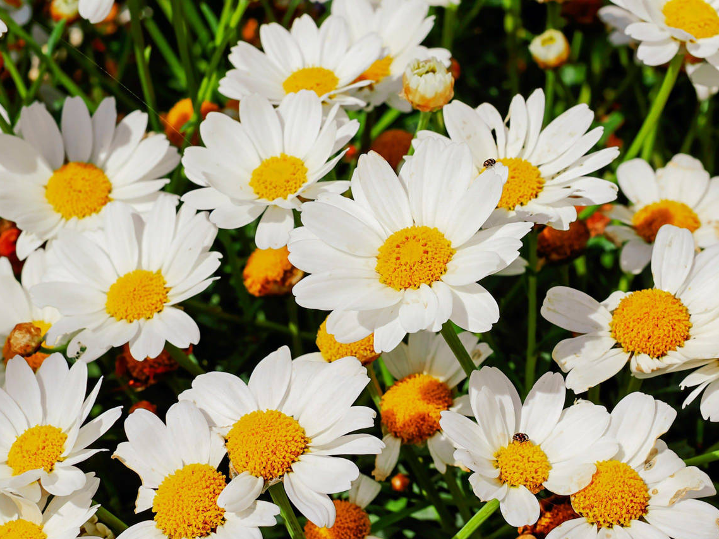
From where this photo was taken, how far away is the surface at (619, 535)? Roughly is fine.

24 centimetres

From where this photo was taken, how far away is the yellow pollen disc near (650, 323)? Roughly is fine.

26 centimetres

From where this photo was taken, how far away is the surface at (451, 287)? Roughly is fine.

25 centimetres

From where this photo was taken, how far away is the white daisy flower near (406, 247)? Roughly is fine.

25 centimetres

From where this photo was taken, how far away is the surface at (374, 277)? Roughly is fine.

25 centimetres

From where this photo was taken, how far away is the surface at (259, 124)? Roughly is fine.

29 centimetres

